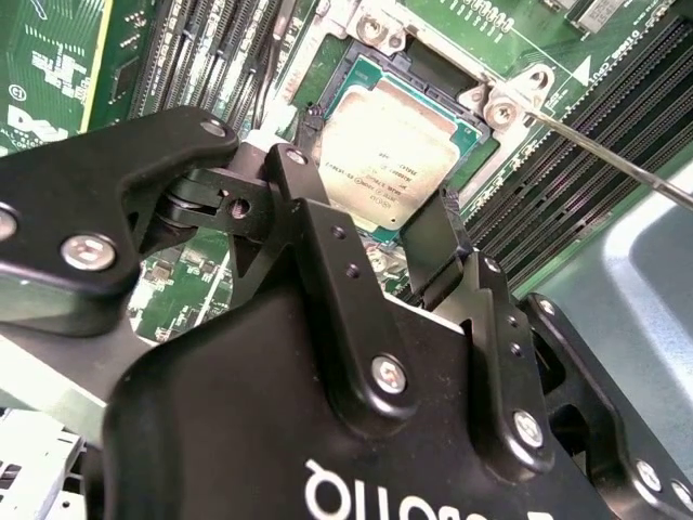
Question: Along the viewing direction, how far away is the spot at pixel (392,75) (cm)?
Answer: 12 cm

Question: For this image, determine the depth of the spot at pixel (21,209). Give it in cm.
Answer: 6 cm

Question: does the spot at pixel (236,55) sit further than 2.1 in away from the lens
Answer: yes

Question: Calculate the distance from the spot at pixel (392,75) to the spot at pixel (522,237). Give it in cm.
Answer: 8 cm

